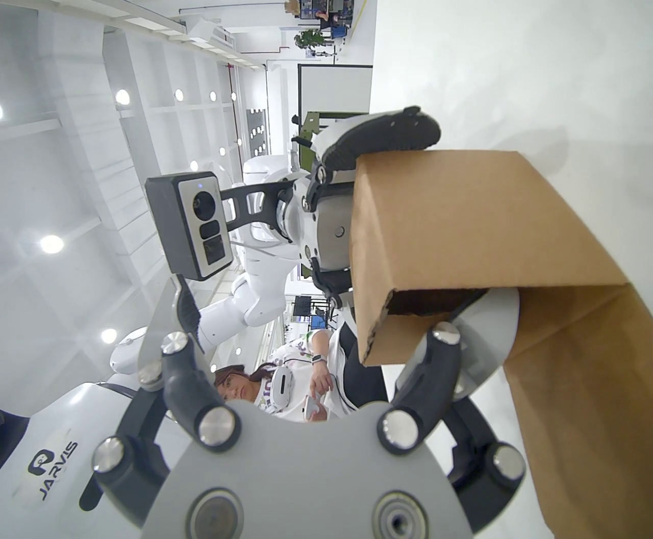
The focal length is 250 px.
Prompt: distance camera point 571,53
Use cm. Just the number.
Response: 8.1

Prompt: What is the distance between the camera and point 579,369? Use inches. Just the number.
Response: 3.2

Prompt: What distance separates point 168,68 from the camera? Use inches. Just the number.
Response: 178.2

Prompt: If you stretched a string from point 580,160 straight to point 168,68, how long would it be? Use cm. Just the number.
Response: 657.0

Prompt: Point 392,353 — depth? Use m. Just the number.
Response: 0.112

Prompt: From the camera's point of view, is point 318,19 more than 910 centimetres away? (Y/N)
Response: N.

